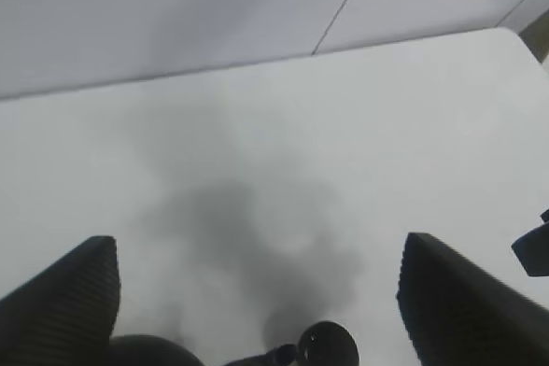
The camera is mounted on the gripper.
1. Suppose the image were accidentally flipped horizontally. Would the kettle at pixel (147, 363) then show up to the left or right of the teacup at pixel (329, 354)?
right
2. Sweeping sideways from the photo's centre, which direction gets you to the kettle at pixel (147, 363) before you hit the edge, left or right?
left
